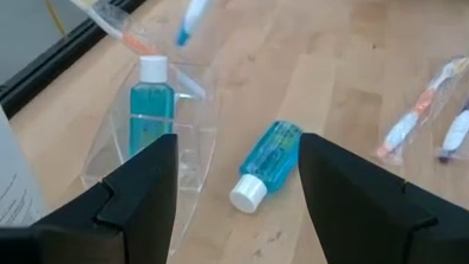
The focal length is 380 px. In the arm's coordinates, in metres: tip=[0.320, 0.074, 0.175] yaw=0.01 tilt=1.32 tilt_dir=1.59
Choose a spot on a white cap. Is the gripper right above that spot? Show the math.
White cap: pixel (249, 192)
Spot straight below the gripper: below the picture
Gap right in the picture: about 0.020 m
Gap up in the picture: about 0.108 m
Picture right, in the arm's axes = (cos(yaw), sin(yaw)) = (cos(0.01), sin(0.01)) = (1.000, 0.010)
Picture up, in the arm's axes = (-sin(yaw), cos(yaw)) = (-0.010, 1.000)
Move = gap right * picture right + gap up * picture up = 0.020 * (1.000, 0.010) + 0.108 * (-0.010, 1.000) = (0.019, 0.108) m
Target = tip + move = (0.320, 0.074) + (0.019, 0.108) = (0.339, 0.182) m
Distance to move = sqrt(0.019^2 + 0.108^2) = 0.110 m
Lined up (within 0.02 m)? 0.110 >= 0.02, so no
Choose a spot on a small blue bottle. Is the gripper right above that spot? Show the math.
Small blue bottle: pixel (271, 162)
Spot straight below the gripper: below the picture
Gap right in the picture: about 0.040 m
Gap up in the picture: about 0.136 m
Picture right, in the arm's axes = (cos(yaw), sin(yaw)) = (cos(0.01), sin(0.01)) = (1.000, 0.010)
Picture up, in the arm's axes = (-sin(yaw), cos(yaw)) = (-0.010, 1.000)
Move = gap right * picture right + gap up * picture up = 0.040 * (1.000, 0.010) + 0.136 * (-0.010, 1.000) = (0.039, 0.136) m
Target = tip + move = (0.320, 0.074) + (0.039, 0.136) = (0.359, 0.210) m
Distance to move = sqrt(0.039^2 + 0.136^2) = 0.141 m
Lined up (within 0.02 m)? 0.141 >= 0.02, so no
